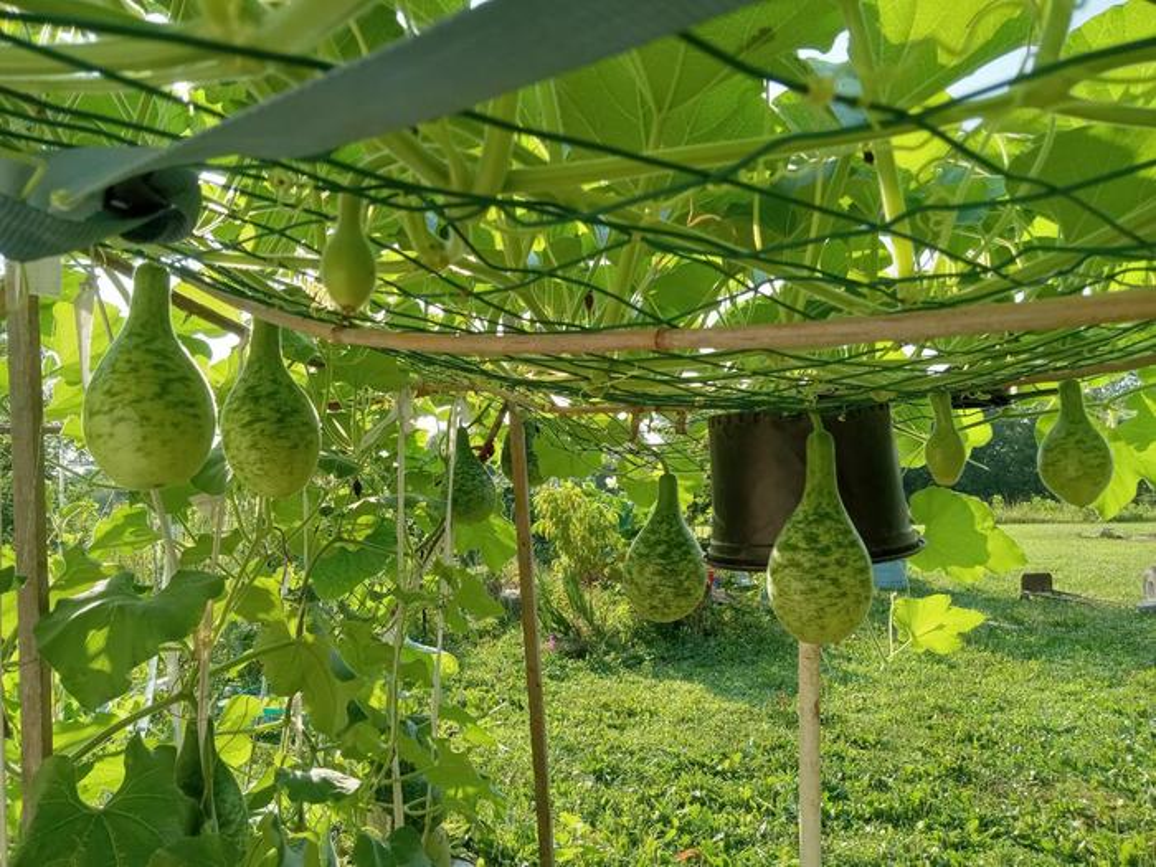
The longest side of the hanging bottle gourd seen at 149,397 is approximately 23 centimetres.
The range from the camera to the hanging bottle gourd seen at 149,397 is 147 centimetres.
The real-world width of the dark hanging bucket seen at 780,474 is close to 29 centimetres.
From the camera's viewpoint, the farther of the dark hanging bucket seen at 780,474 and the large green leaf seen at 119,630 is the dark hanging bucket.
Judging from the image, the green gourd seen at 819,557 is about 30 centimetres long.
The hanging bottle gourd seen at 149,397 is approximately 13 centimetres in width.
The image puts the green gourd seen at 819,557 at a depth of 191 centimetres.
